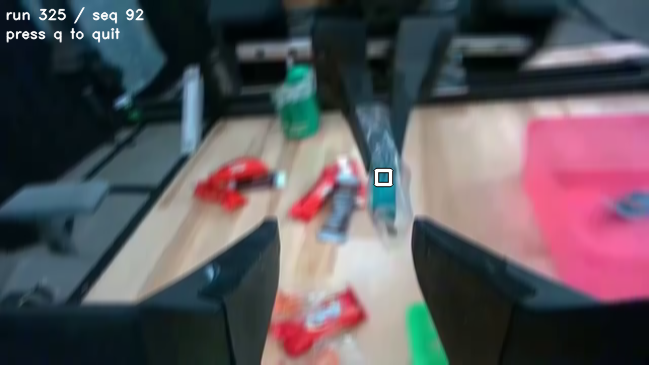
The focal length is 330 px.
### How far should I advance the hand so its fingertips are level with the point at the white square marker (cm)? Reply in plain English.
Approx. 4.4 centimeters.

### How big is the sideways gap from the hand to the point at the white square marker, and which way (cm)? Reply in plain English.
It's 1.7 centimeters to the right.

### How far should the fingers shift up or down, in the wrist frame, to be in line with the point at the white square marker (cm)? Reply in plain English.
Target offset 0.5 centimeters up.

